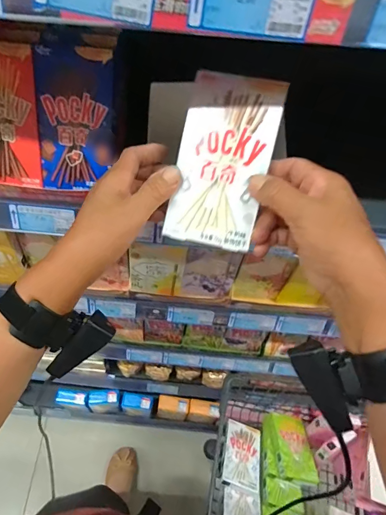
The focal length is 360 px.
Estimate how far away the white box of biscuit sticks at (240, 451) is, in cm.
84.4
